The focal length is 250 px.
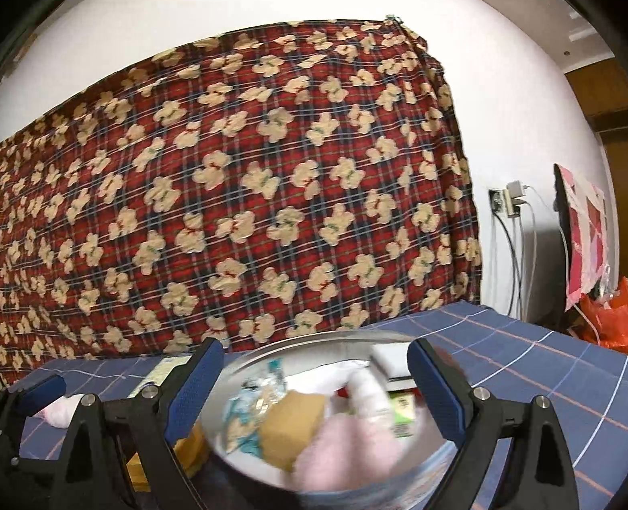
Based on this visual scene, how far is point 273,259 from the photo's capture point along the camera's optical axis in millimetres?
475

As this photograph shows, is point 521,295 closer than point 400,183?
No

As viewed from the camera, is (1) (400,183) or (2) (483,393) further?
(1) (400,183)

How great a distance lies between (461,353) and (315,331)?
0.297m

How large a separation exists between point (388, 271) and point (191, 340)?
1.461 feet

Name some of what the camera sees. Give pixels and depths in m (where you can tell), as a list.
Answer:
- metal bowl (312, 339): 0.344 m
- pink towel (348, 449): 0.124 m
- yellow sponge (290, 429): 0.154 m
- wall socket (509, 203): 0.609 m
- orange bag (608, 315)
- white roll (368, 393): 0.187 m

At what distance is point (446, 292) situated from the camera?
56.3 cm

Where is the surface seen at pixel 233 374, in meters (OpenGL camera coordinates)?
(-0.097, -0.142, -0.261)

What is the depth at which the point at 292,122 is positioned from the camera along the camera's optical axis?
1.515 feet

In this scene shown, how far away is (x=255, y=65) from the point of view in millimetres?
451

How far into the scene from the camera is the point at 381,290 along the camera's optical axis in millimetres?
524

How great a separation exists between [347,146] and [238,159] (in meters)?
0.235

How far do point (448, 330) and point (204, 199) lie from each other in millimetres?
531

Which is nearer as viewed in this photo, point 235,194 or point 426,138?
point 235,194

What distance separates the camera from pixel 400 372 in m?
0.194

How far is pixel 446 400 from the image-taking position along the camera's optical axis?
0.066 metres

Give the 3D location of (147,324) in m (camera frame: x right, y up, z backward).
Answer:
(-0.346, -0.139, -0.413)

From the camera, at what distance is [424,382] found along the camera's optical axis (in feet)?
0.273
